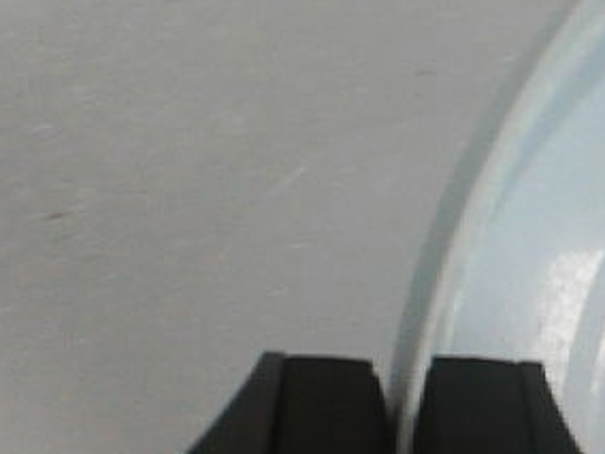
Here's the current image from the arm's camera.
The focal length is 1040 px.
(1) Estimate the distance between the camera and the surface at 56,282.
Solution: About 22.3 centimeters
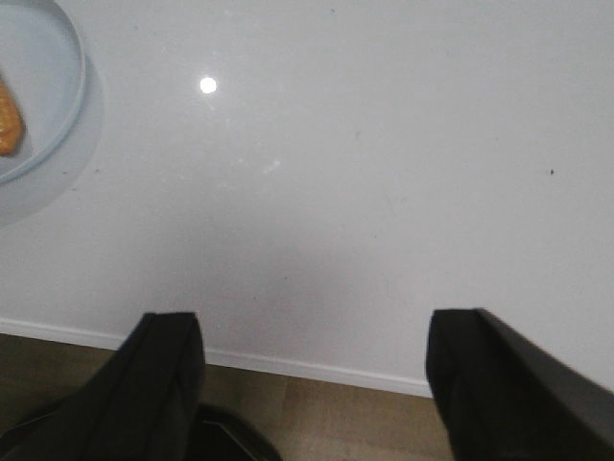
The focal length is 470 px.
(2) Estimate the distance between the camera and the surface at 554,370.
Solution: About 8.2 centimeters
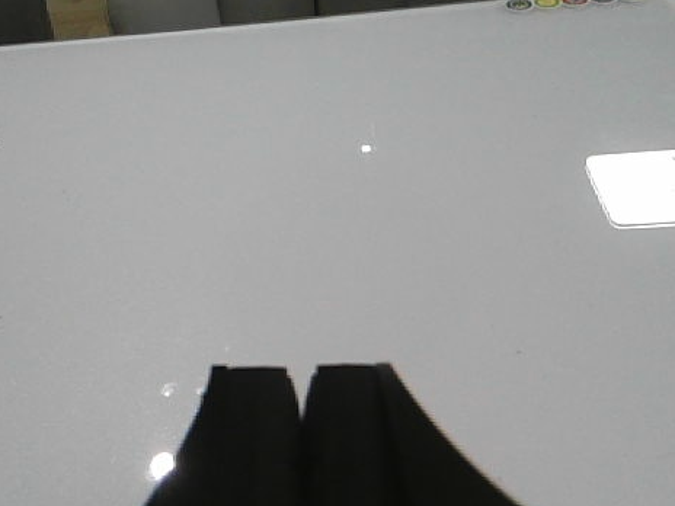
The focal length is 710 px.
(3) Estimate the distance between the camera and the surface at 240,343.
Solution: About 46.1 centimeters
